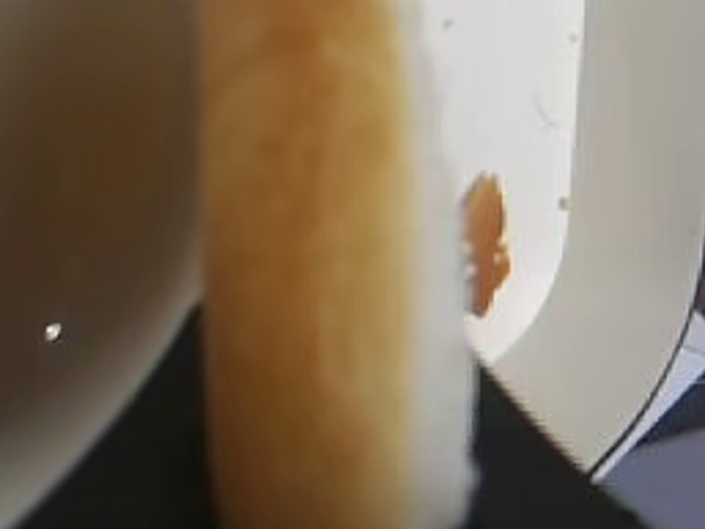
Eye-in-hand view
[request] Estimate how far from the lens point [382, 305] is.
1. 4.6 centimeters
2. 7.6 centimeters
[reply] 2. 7.6 centimeters
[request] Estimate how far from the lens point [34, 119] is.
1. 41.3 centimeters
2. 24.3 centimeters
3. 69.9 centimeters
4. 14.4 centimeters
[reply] 4. 14.4 centimeters
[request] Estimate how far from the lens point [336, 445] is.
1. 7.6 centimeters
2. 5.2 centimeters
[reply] 1. 7.6 centimeters
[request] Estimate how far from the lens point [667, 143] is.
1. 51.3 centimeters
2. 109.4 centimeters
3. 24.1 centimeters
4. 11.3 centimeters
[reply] 3. 24.1 centimeters
